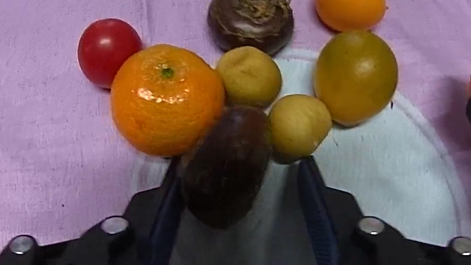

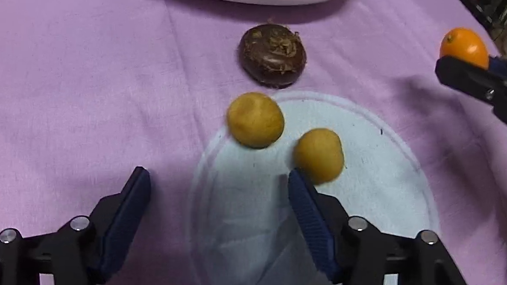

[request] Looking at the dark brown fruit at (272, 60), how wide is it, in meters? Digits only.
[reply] 0.041
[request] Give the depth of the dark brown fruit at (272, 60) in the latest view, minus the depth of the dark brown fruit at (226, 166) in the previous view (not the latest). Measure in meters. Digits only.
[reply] 0.050
